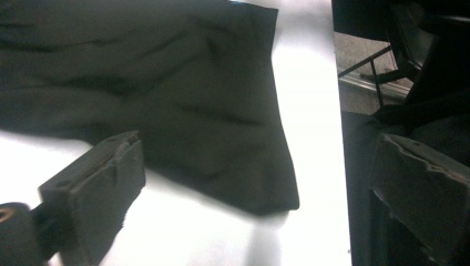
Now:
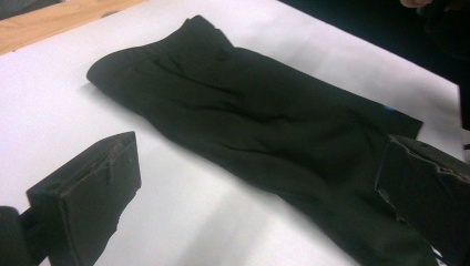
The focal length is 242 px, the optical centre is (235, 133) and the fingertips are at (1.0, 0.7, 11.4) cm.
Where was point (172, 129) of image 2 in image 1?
out of view
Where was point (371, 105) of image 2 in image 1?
[214, 4]
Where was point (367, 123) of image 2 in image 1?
[210, 25]
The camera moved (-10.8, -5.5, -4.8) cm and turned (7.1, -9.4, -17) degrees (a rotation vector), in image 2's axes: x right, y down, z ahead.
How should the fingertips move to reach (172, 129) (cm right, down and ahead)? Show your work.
In image 1: out of view, so can't triangulate
Depth by eye ≈ 23.1 cm
Right of the camera = (x - centre x) × depth / focal length = (172 - 235) × 23.1 / 242 = -6.0 cm
Down from the camera = (y - centre y) × depth / focal length = (129 - 133) × 23.1 / 242 = -0.4 cm
From the fingertips = (right, down, depth) - fingertips = (-6.0, -0.4, 23.1) - (1.0, 0.7, 11.4) = (-7.0, -1.1, 11.7) cm
If I closed now, would that point be between the fingertips? no
